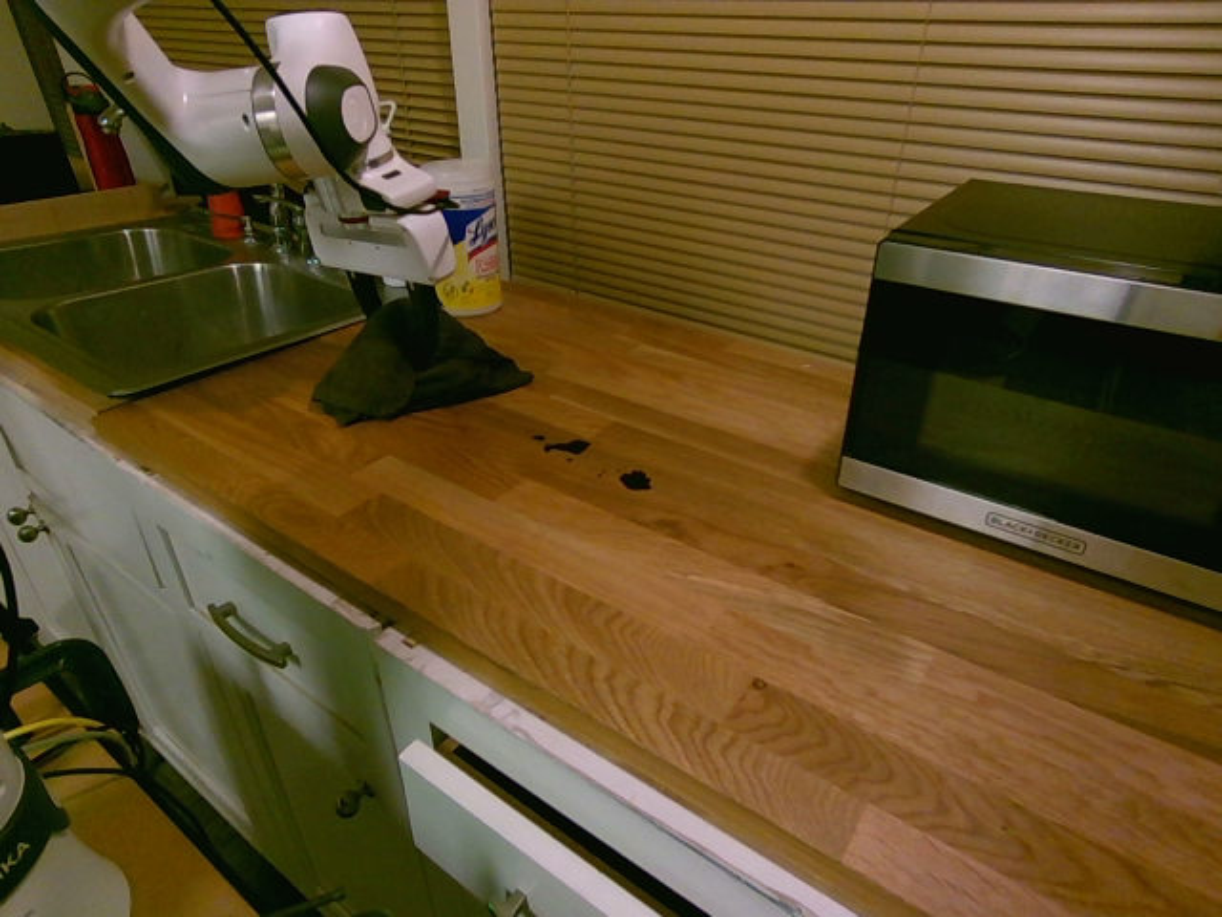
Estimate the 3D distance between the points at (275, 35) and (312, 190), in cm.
19.2
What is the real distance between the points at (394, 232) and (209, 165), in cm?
17.6
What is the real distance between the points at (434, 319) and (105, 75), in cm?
36.1
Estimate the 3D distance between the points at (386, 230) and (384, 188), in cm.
5.5
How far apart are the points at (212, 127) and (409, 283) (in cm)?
23.3
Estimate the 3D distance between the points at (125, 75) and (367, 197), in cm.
21.8
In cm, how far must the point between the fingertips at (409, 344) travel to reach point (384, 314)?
5.0
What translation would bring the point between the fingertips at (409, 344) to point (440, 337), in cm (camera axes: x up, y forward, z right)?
0.4, -3.1, 4.3
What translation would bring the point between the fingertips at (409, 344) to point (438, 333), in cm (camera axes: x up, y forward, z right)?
0.8, -3.7, 4.2
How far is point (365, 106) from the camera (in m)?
0.68
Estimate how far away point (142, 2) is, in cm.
48.4
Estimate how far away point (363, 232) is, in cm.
80.5
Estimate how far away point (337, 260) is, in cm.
85.8
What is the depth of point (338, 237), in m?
0.83
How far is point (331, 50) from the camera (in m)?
0.67
